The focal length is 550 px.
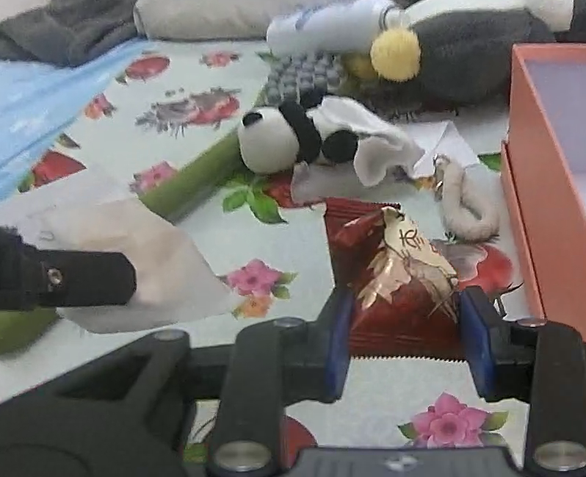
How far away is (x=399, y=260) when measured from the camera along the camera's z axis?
144mm

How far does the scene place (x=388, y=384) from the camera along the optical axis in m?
0.31

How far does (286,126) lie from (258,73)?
22.9cm

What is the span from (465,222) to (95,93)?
0.52 meters

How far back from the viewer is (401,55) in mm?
456

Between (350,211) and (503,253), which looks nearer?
(350,211)

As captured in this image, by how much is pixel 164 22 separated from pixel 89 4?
9.68 inches

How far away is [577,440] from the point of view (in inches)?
2.26

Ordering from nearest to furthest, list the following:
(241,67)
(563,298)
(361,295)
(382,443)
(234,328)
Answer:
(361,295)
(563,298)
(382,443)
(234,328)
(241,67)

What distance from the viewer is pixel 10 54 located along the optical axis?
2.838 feet

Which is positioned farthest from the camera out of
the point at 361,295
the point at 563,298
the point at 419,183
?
the point at 419,183

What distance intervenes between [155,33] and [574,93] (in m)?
0.64

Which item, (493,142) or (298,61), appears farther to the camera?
(298,61)

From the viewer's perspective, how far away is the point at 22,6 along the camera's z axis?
1.64 metres

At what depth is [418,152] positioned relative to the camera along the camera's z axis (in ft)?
1.38

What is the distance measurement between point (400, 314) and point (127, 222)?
114 millimetres

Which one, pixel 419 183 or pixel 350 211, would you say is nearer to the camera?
pixel 350 211

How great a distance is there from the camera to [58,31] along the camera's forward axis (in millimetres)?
817

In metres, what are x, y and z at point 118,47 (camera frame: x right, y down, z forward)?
(-0.288, -0.289, 0.800)

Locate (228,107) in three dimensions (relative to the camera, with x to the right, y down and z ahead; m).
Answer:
(-0.075, -0.145, 0.603)

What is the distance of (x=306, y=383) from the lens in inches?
3.61

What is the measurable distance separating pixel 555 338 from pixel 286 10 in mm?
706

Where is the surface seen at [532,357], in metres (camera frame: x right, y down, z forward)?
(0.042, 0.022, 0.089)
